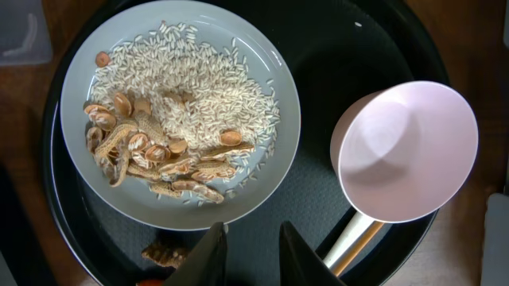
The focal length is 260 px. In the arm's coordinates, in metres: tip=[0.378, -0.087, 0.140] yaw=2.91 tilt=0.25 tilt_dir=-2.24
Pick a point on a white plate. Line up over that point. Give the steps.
White plate: at (169, 214)
Where the gripper would land: (237, 147)
Offset right in the image: about -0.063 m
Offset up in the image: about -0.063 m
Image right, in the arm's axes = (cos(yaw), sin(yaw)) = (cos(2.91), sin(2.91)) = (-0.973, 0.230)
Image up, in the arm's axes = (-sin(yaw), cos(yaw)) = (-0.230, -0.973)
Move = offset right * image right + offset up * image up = -0.063 * (-0.973, 0.230) + (-0.063) * (-0.230, -0.973) = (0.076, 0.047) m
Goal = tip + move = (0.378, -0.087) + (0.076, 0.047) = (0.454, -0.040) m
Length of the move = sqrt(0.076^2 + 0.047^2) = 0.089 m
Lined up already (within 0.02 m)? 0.089 >= 0.02, so no
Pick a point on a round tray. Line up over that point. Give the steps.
Round tray: at (354, 44)
Where the gripper would land: (237, 147)
Offset right in the image: about 0.103 m
Offset up in the image: about 0.089 m
Image right, in the arm's axes = (cos(yaw), sin(yaw)) = (cos(2.91), sin(2.91)) = (-0.973, 0.230)
Image up, in the arm's axes = (-sin(yaw), cos(yaw)) = (-0.230, -0.973)
Move = offset right * image right + offset up * image up = 0.103 * (-0.973, 0.230) + 0.089 * (-0.230, -0.973) = (-0.121, -0.063) m
Goal = tip + move = (0.378, -0.087) + (-0.121, -0.063) = (0.257, -0.150) m
Length of the move = sqrt((-0.121)^2 + (-0.063)^2) = 0.136 m
Lined up already (within 0.02 m)? 0.136 >= 0.02, so no
